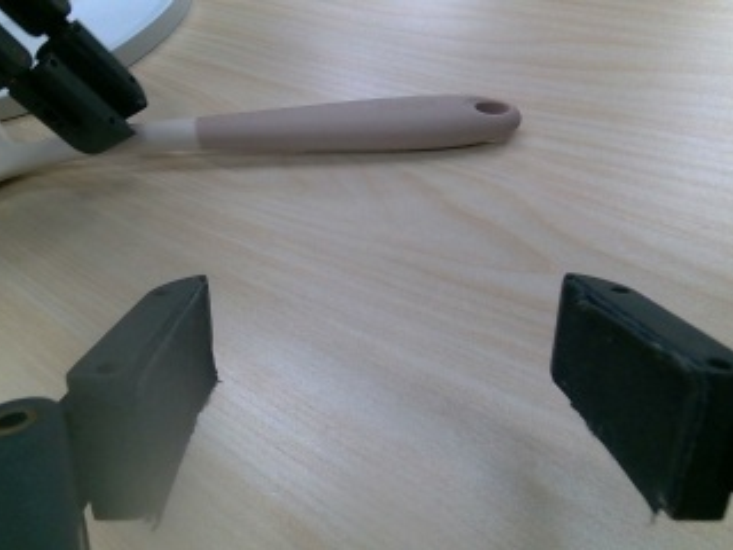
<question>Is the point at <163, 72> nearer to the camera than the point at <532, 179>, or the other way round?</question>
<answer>The point at <532, 179>.</answer>
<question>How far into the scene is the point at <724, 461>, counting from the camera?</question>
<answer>Approximately 7.0cm.</answer>
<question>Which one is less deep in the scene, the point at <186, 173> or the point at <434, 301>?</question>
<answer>The point at <434, 301>.</answer>
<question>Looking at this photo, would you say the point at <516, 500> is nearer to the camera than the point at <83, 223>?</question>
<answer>Yes.</answer>
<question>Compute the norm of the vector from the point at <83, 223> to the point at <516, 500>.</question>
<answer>Approximately 18.9cm.</answer>
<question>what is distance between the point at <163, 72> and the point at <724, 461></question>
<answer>Approximately 28.3cm.</answer>
